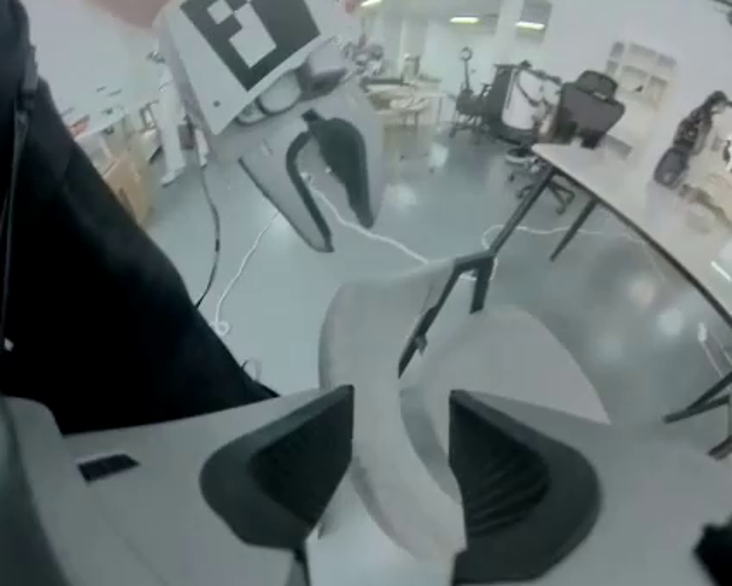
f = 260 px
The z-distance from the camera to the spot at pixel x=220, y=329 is one hundred fourteen centimetres.
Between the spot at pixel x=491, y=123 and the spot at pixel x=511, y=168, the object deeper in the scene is the spot at pixel x=491, y=123.
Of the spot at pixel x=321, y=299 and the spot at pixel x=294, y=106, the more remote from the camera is the spot at pixel x=321, y=299.
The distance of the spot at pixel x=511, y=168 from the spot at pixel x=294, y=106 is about three hundred ten centimetres.
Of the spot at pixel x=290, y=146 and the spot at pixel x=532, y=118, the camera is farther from the spot at pixel x=532, y=118.
